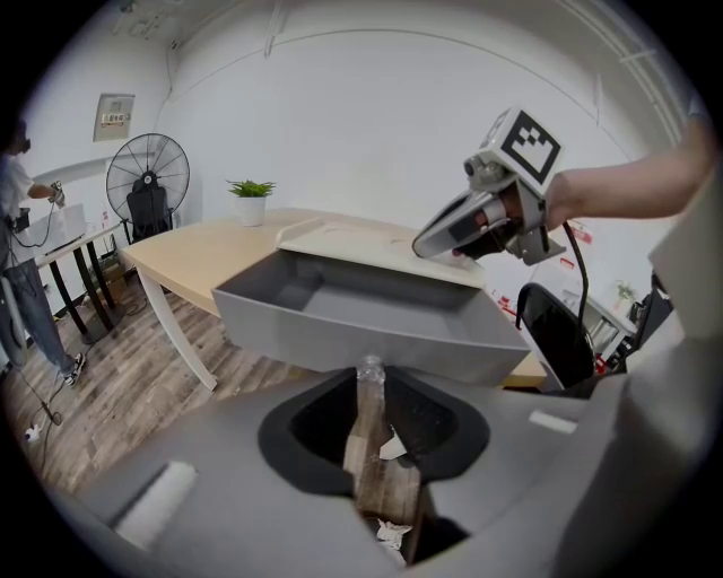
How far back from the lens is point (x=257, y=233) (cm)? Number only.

44.3

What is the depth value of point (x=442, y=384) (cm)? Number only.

7.8

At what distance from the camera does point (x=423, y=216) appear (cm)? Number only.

96.6

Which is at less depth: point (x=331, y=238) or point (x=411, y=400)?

point (x=411, y=400)

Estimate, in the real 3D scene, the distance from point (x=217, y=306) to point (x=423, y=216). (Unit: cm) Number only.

107.7

